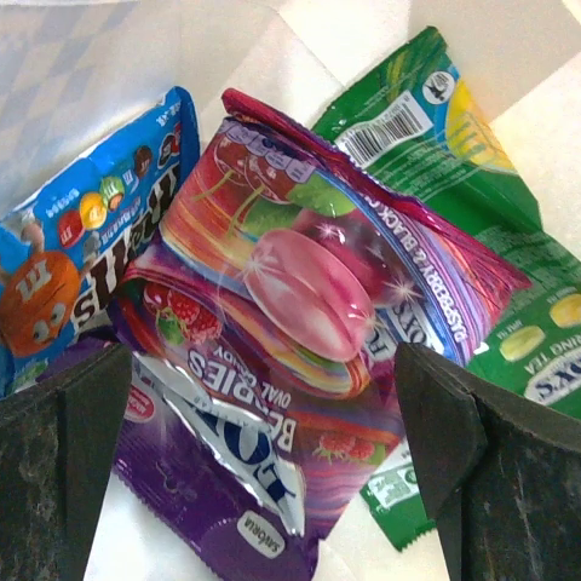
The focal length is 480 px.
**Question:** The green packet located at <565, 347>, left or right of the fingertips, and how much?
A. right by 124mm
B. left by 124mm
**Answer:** A. right by 124mm

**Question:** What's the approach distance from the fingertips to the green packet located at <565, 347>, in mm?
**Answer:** 25mm

